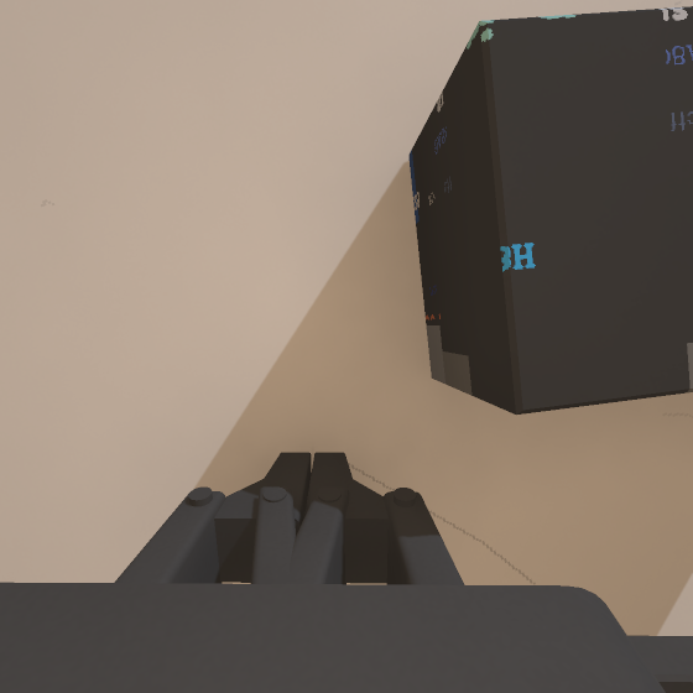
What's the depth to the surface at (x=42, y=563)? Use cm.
10.9
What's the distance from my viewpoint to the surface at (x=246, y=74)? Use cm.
10.8
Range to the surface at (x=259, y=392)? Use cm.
11.1
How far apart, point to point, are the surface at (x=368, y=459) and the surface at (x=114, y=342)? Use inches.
2.8
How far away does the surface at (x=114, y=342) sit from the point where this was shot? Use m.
0.108
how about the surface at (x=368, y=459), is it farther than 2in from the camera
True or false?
true
